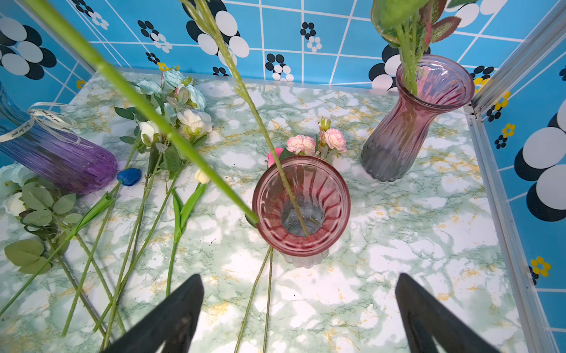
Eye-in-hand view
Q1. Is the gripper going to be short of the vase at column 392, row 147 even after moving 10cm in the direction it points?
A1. yes

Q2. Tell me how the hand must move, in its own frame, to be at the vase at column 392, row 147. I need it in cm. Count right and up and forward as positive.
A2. 17.4, -3.4, 27.8

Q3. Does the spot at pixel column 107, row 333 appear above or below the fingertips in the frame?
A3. below

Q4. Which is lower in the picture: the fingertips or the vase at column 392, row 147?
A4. the fingertips

